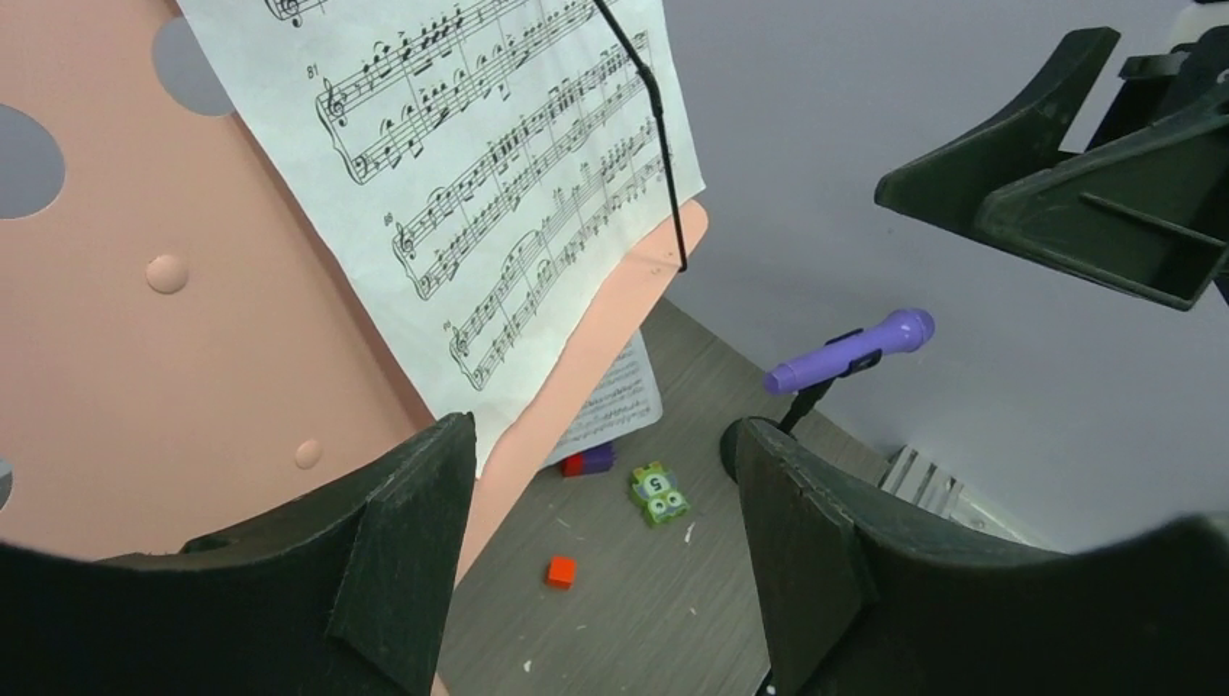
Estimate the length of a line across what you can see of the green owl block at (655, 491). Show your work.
Actual span: about 6.8 cm
Edge pixels: (644, 467), (669, 519)
Span in pixels = sqrt((669 - 644)^2 + (519 - 467)^2) = 58 px
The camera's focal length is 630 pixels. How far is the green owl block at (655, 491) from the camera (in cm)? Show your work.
Distance = focal length * actual span / span in pixels = 630 * 6.8 / 58 = 73.9 cm
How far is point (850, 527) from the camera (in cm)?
8.0
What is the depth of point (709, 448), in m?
0.819
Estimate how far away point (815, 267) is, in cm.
81.3
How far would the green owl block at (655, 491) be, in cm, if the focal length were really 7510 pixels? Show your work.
Distance = focal length * actual span / span in pixels = 7510 * 6.8 / 58 = 880.5 cm
